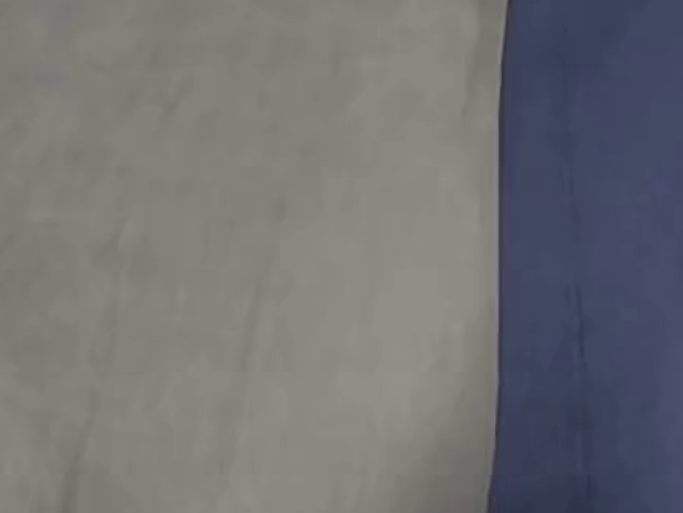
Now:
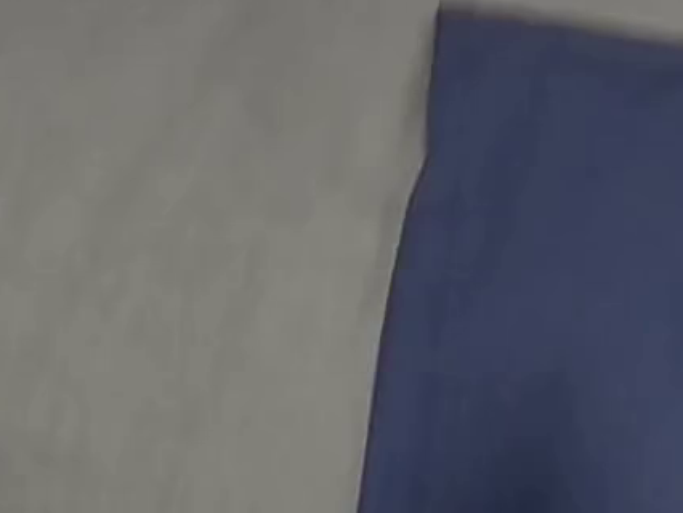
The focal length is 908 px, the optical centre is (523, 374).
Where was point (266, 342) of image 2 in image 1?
[363, 117]
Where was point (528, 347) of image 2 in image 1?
[665, 108]
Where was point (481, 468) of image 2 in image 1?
[635, 227]
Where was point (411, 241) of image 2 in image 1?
[515, 16]
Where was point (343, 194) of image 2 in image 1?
out of view
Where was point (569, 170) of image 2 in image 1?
out of view
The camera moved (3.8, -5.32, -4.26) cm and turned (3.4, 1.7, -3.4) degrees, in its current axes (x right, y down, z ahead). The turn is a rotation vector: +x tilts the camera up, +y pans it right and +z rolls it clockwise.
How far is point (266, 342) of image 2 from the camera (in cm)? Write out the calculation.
Match in image 1: (363, 117)
Lens distortion: too large to triangulate
Depth ≈ 31.0 cm
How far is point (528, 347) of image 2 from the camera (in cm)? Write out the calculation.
Match in image 1: (665, 108)
Lens distortion: too large to triangulate
Depth ≈ 31.7 cm
